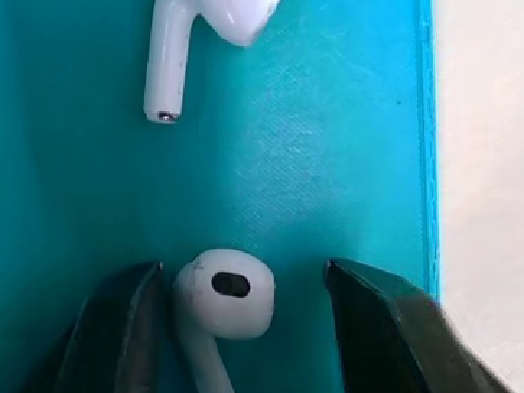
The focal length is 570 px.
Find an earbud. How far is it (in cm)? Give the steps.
Pixel: (220, 311)
Edges: (176, 334), (263, 334)
Apparent size = 263 - 176 = 87 px
Actual size ~ 1.4 cm
Depth = focal length * actual size / apparent size = 570 * 1.4 / 87 = 9.2 cm
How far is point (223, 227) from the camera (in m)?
0.094
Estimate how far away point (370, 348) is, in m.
0.076
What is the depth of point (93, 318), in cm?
7.1
